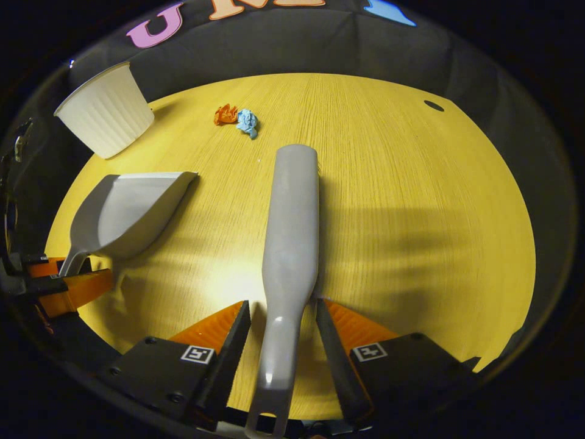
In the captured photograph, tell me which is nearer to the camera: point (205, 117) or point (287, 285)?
point (287, 285)

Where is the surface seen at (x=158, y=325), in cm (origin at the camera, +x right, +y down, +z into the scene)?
(-15.8, 14.3, 15.6)

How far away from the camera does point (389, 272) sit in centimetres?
17.4

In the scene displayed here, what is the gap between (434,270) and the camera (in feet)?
0.551

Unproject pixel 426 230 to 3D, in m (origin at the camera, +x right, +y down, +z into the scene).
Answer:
(0.158, 0.014, 0.190)

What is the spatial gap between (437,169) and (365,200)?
0.151 meters

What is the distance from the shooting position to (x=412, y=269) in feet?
0.564

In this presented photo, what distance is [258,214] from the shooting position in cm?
21.6

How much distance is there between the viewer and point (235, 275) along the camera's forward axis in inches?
7.25

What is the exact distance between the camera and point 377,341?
78mm

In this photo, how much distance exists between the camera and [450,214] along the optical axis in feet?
0.639

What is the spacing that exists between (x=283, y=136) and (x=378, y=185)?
0.168 meters

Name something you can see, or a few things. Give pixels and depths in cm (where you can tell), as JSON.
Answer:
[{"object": "crumpled blue paper scrap", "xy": [247, 122], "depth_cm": 28.2}, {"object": "small grey plastic broom", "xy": [290, 244]}, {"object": "crumpled orange paper scrap", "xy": [224, 114], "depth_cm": 30.6}]

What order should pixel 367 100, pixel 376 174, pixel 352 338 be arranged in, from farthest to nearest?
pixel 367 100 > pixel 376 174 > pixel 352 338

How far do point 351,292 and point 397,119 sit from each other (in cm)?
35.1

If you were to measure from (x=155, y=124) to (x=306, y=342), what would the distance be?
62.7 cm

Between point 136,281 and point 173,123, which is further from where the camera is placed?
point 173,123

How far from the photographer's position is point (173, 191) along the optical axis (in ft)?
0.697
